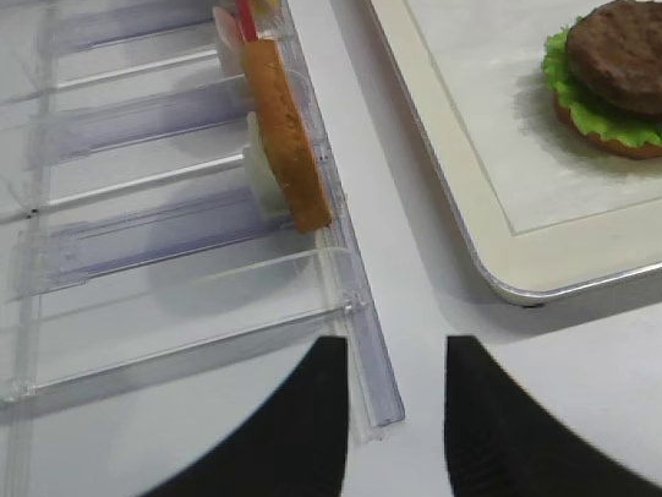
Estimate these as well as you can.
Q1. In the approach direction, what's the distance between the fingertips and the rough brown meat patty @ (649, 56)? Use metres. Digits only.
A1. 0.294

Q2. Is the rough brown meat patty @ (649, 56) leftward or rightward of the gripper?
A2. right

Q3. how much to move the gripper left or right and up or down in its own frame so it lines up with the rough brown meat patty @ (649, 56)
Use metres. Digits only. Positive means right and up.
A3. [0.164, 0.039]

